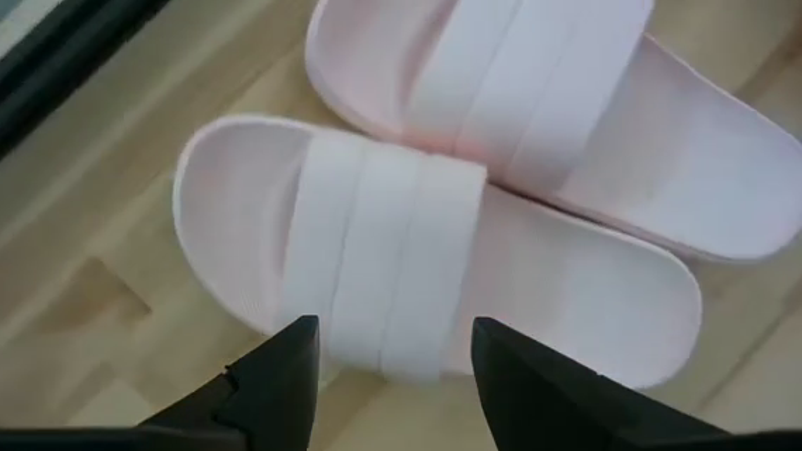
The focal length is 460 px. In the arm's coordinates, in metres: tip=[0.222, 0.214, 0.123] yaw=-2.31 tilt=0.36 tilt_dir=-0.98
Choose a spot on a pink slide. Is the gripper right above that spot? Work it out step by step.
Pink slide: pixel (429, 259)
Going straight down, the gripper lands at: (366, 305)
Offset right in the image ≈ 0.023 m
Offset up in the image ≈ 0.018 m
Image right, in the arm's axes = (cos(yaw), sin(yaw)) = (cos(-2.31), sin(-2.31)) = (-0.674, -0.739)
Image up, in the arm's axes = (-sin(yaw), cos(yaw)) = (0.739, -0.674)
Move = offset right · image right + offset up · image up = 0.023 · (-0.674, -0.739) + 0.018 · (0.739, -0.674) = (-0.002, -0.029) m
New position = tip + move = (0.222, 0.214) + (-0.002, -0.029) = (0.220, 0.185) m
Length of the move = √((-0.002)² + (-0.029)²) = 0.029 m
Lined up (within 0.02 m)? 0.029 ≥ 0.02, so no
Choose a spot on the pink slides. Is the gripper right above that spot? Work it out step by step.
Pink slides: pixel (436, 222)
Going straight down, the gripper lands at: (366, 305)
Offset right in the image ≈ 0.026 m
Offset up in the image ≈ 0.031 m
Image right, in the arm's axes = (cos(yaw), sin(yaw)) = (cos(-2.31), sin(-2.31)) = (-0.674, -0.739)
Image up, in the arm's axes = (-sin(yaw), cos(yaw)) = (0.739, -0.674)
Move = offset right · image right + offset up · image up = 0.026 · (-0.674, -0.739) + 0.031 · (0.739, -0.674) = (0.005, -0.040) m
New position = tip + move = (0.222, 0.214) + (0.005, -0.040) = (0.227, 0.174) m
Length of the move = √(0.005² + (-0.040)²) = 0.040 m
Lined up (within 0.02 m)? 0.040 ≥ 0.02, so no
